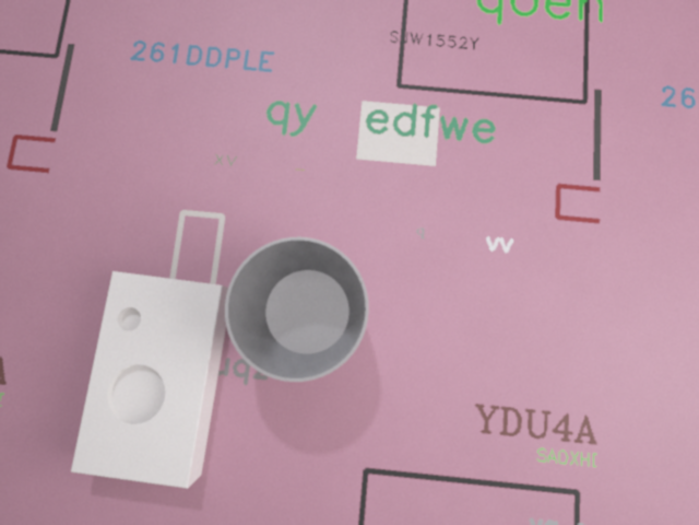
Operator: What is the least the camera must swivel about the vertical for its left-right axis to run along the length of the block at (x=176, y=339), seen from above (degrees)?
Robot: 83
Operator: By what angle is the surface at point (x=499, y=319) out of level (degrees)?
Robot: 0
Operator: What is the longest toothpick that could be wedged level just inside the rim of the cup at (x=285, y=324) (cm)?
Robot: 7.2
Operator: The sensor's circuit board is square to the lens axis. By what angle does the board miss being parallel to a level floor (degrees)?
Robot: 8
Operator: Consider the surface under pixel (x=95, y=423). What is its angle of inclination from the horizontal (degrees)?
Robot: 0
